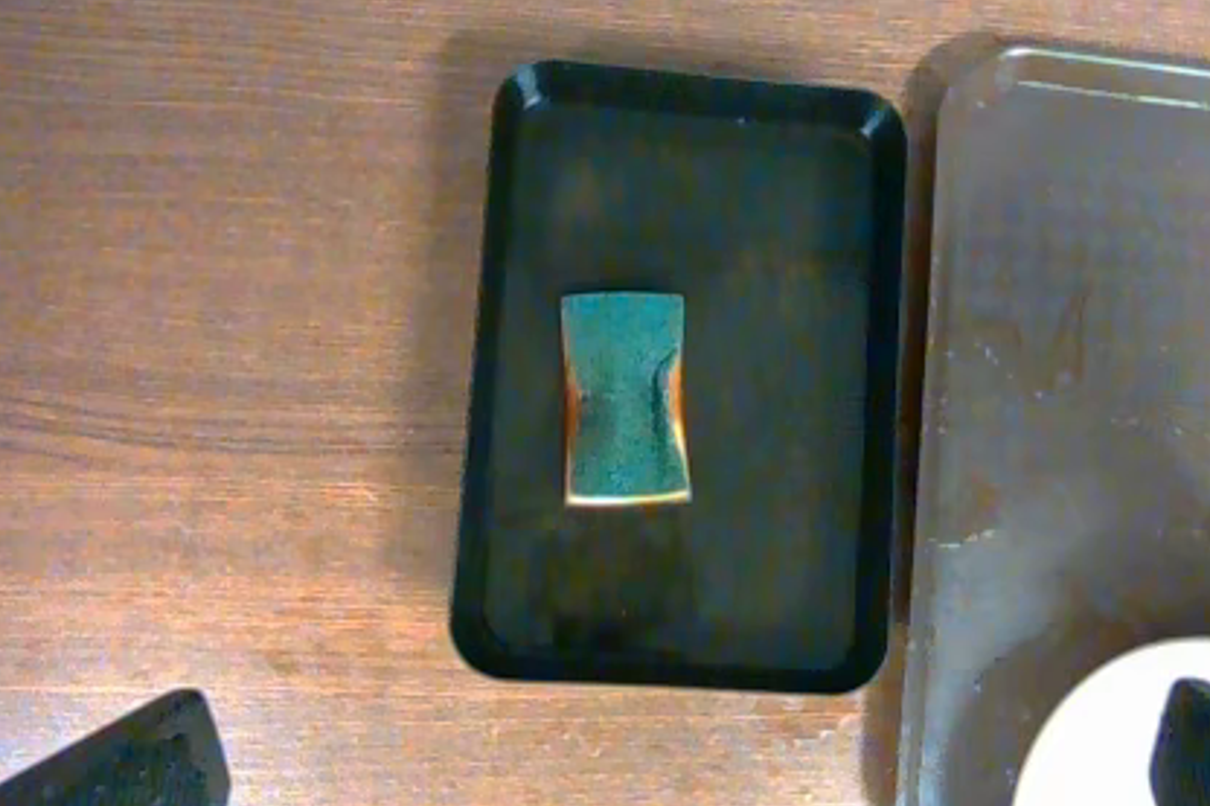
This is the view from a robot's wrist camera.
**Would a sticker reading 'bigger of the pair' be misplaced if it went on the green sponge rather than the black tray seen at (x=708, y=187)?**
yes

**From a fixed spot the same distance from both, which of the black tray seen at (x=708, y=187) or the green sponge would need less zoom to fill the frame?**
the black tray

